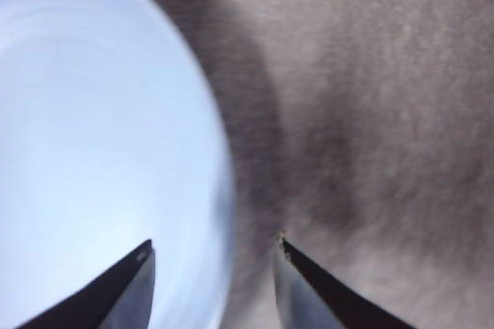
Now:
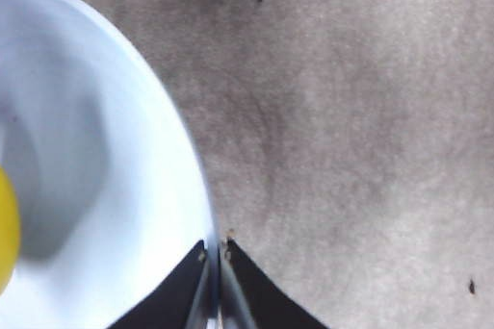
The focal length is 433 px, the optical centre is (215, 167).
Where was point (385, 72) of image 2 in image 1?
[317, 81]
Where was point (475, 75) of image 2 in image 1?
[429, 92]
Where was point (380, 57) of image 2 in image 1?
[311, 60]
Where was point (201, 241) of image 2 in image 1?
on the gripper
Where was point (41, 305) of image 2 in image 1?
out of view
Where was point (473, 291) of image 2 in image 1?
out of view
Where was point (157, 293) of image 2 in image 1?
on the gripper
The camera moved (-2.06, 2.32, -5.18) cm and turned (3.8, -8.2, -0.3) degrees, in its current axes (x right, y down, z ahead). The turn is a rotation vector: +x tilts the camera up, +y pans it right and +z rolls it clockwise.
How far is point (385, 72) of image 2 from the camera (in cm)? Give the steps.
Same point in image 1: (317, 81)
Lens distortion: small
Corrected for the turn = (317, 81) rotated by (-3.8, 8.2, 0.3) degrees = (384, 108)
Disparity in y = 108 - 72 = 36 px
Pixels from centre = 108 - 167 = -59 px
Depth = (focal length · move down - pixels from centre · move ahead) / disparity = (433 · 2.32 - (-59) · (-5.18)) / 36 = (1004.56 - 305.62) / 36 = 698.94 / 36 = 19.4 cm
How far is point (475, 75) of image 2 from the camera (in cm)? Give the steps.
Same point in image 1: (429, 92)
Lens distortion: small
Corrected for the turn = (429, 92) rotated by (-3.8, 8.2, 0.3) degrees = (510, 117)
Disparity in y = 117 - 75 = 42 px
Pixels from centre = 117 - 167 = -50 px
Depth = (focal length · move down - pixels from centre · move ahead) / disparity = (433 · 2.32 - (-50) · (-5.18)) / 42 = (1004.56 - 259) / 42 = 745.56 / 42 = 17.8 cm
